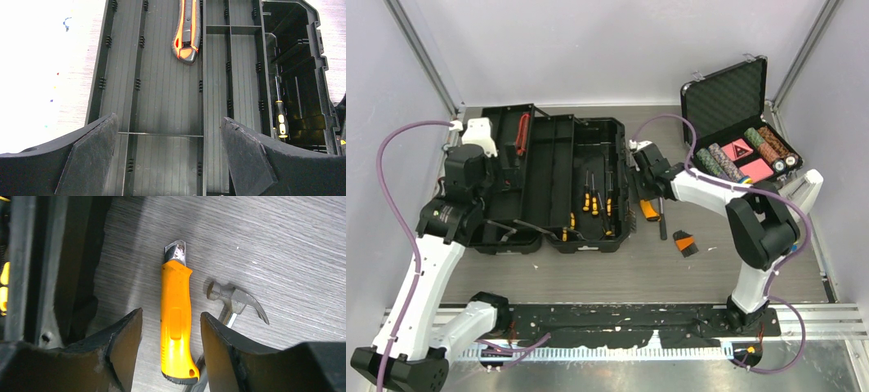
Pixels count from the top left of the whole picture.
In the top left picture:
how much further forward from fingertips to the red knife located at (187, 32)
about 0.153 metres
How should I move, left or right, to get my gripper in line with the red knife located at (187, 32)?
right
